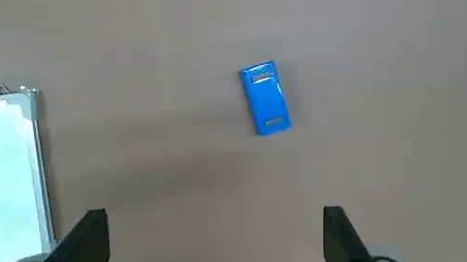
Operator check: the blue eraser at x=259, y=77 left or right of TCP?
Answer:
right
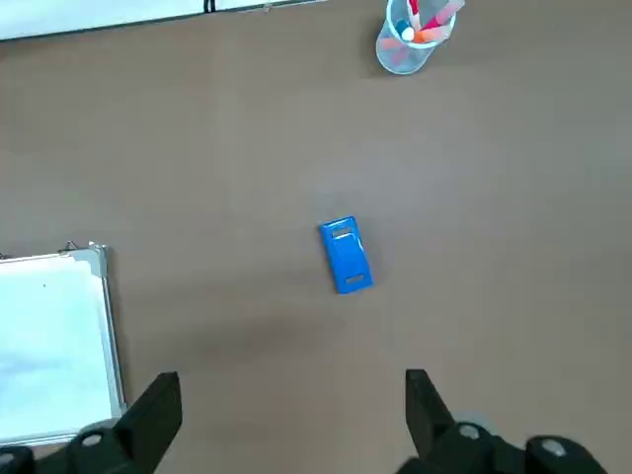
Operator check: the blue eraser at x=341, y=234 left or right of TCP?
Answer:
right
